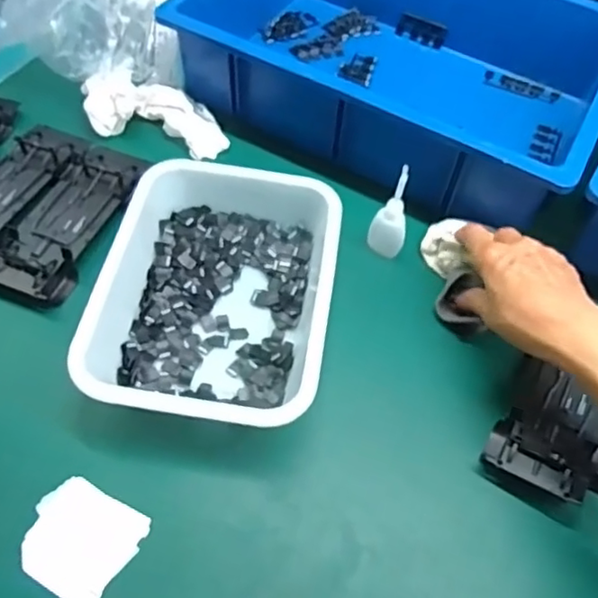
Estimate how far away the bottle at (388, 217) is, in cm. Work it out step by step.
Endpoints: (406, 164), (387, 258)
Real size ~ 9.0 cm
Size in the image = sqrt((406 - 387)**2 + (258 - 164)**2) = 96 px
Focal length ~ 600 px
Depth = focal length * real size / size in the image = 600 * 9.0 / 96 = 56.2 cm
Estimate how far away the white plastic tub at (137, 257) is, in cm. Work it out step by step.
Endpoints: (225, 165), (186, 417)
Real size ~ 22.3 cm
Size in the image = sqrt((225 - 186)**2 + (417 - 165)**2) = 255 px
Depth = focal length * real size / size in the image = 600 * 22.3 / 255 = 52.5 cm
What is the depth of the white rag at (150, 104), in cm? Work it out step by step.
Endpoints: (82, 106), (230, 143)
Real size ~ 17.0 cm
Size in the image = sqrt((230 - 82)**2 + (143 - 106)**2) = 153 px
Depth = focal length * real size / size in the image = 600 * 17.0 / 153 = 66.7 cm
